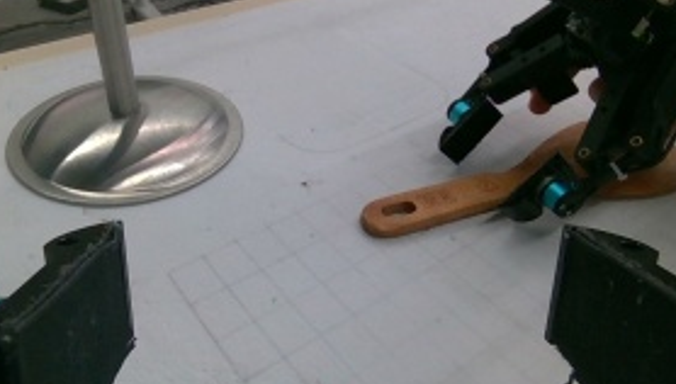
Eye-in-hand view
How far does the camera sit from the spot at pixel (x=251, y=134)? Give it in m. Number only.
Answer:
0.350
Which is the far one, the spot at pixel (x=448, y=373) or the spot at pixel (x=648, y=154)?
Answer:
spot at pixel (x=648, y=154)
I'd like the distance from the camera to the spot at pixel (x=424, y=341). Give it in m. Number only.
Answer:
0.235
